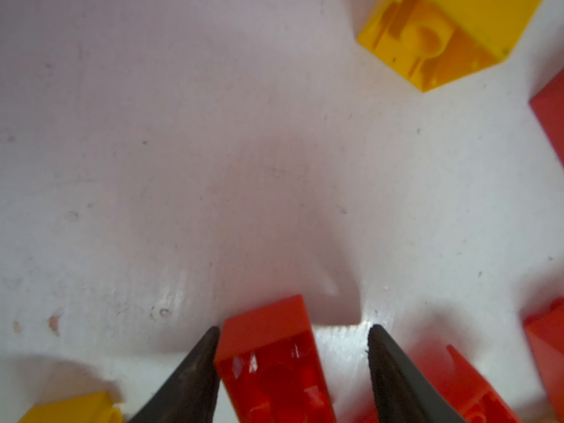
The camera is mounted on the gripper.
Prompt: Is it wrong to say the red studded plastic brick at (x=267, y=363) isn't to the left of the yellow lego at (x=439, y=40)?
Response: yes

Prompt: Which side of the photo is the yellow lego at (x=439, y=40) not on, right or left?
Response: left

